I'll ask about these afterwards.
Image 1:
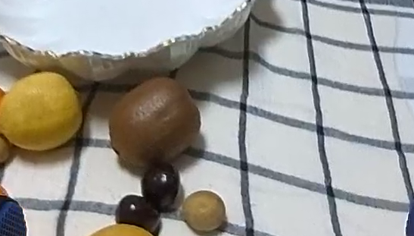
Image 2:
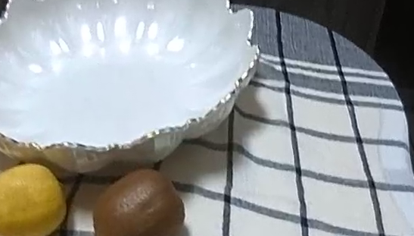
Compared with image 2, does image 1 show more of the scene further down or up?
down

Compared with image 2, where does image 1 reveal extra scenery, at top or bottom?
bottom

